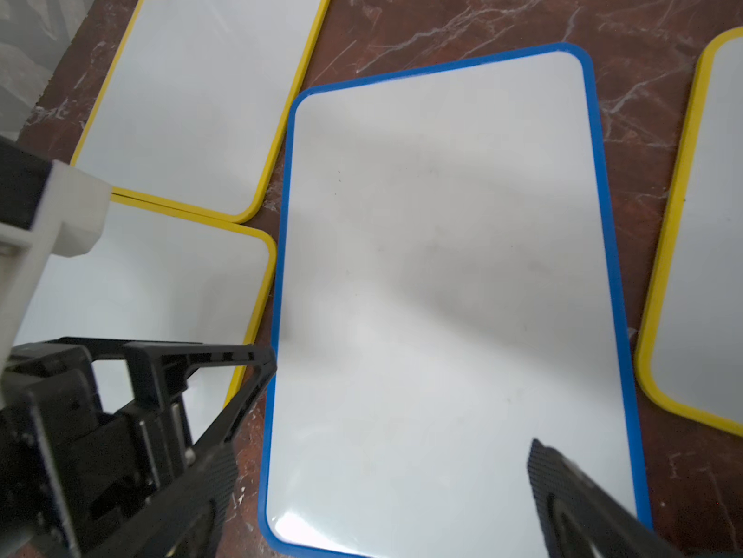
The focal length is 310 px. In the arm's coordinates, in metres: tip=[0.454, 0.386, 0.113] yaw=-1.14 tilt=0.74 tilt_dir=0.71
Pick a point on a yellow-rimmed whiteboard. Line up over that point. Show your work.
Yellow-rimmed whiteboard: pixel (735, 359)
Where the gripper would land: (420, 412)
Offset right in the image ~ 0.160 m
Offset up in the image ~ 0.030 m
Image right, in the arm's axes = (cos(yaw), sin(yaw)) = (cos(-1.14), sin(-1.14)) = (0.418, -0.909)
Image up, in the arm's axes = (-sin(yaw), cos(yaw)) = (0.909, 0.418)
Move = offset right * image right + offset up * image up = 0.160 * (0.418, -0.909) + 0.030 * (0.909, 0.418) = (0.094, -0.133) m
Goal = tip + move = (0.454, 0.386) + (0.094, -0.133) = (0.548, 0.253) m
Length of the move = sqrt(0.094**2 + (-0.133)**2) = 0.163 m
Lined up to begin with (within 0.02 m)? 0.163 >= 0.02, so no
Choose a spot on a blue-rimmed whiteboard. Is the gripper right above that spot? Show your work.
Blue-rimmed whiteboard: pixel (450, 338)
Where the gripper would land: (420, 412)
Offset right in the image ~ 0.019 m
Offset up in the image ~ 0.040 m
Image right, in the arm's axes = (cos(yaw), sin(yaw)) = (cos(-1.14), sin(-1.14)) = (0.418, -0.909)
Image up, in the arm's axes = (-sin(yaw), cos(yaw)) = (0.909, 0.418)
Move = offset right * image right + offset up * image up = 0.019 * (0.418, -0.909) + 0.040 * (0.909, 0.418) = (0.044, -0.001) m
Goal = tip + move = (0.454, 0.386) + (0.044, -0.001) = (0.498, 0.385) m
Length of the move = sqrt(0.044**2 + (-0.001)**2) = 0.044 m
Lined up (within 0.02 m)? 0.044 >= 0.02, so no
